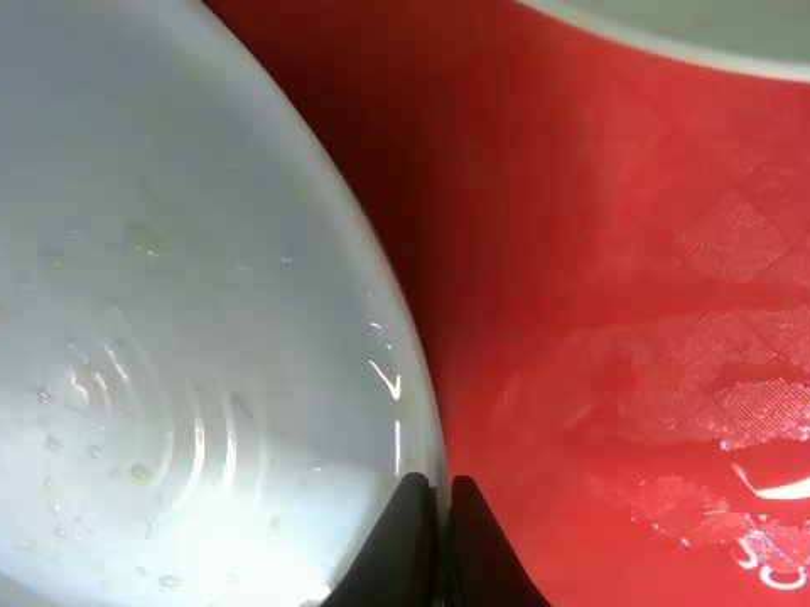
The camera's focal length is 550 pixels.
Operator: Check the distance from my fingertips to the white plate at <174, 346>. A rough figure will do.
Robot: 2 inches
